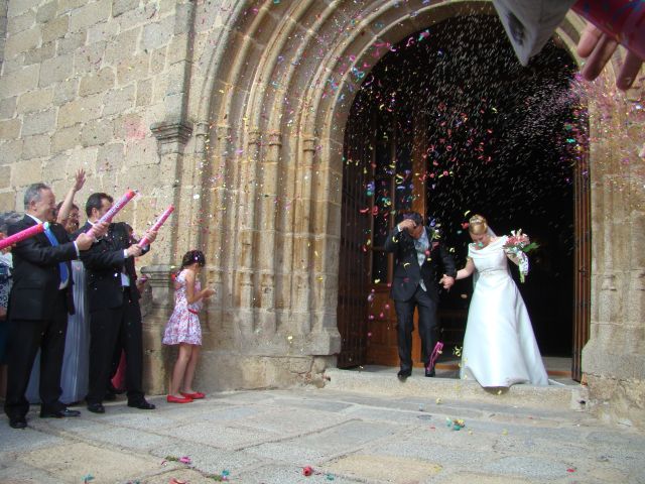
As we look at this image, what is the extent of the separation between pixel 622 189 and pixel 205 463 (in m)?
3.53

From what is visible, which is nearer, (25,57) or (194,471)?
(194,471)

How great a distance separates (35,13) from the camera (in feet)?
25.9

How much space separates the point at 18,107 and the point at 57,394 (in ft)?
16.9

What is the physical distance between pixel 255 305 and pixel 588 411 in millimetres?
3124

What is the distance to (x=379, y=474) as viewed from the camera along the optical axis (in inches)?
113

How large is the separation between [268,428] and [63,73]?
5666 millimetres

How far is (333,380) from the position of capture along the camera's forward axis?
5.71 m

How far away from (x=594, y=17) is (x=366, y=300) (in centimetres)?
619

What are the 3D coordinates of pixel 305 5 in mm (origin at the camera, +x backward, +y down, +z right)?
(-6027, -2427, -171)

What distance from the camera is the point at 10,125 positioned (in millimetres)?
7934

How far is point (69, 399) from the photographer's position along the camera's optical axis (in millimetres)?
4695

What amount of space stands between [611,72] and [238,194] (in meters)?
3.53

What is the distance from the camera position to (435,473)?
289cm

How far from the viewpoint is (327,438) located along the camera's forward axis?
3652 millimetres

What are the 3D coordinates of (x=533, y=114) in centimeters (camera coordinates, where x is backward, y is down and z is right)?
(-1020, -222, 367)

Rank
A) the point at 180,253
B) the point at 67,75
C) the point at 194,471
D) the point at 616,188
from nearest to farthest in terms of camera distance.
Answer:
1. the point at 194,471
2. the point at 616,188
3. the point at 180,253
4. the point at 67,75

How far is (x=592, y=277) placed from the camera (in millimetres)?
4594

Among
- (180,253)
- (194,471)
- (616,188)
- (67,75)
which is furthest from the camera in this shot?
(67,75)

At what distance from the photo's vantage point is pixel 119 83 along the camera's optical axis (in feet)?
22.2

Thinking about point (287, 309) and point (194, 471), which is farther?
point (287, 309)

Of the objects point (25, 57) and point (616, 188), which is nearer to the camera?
point (616, 188)

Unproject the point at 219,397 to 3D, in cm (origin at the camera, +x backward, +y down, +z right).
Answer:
(-524, 139, -92)
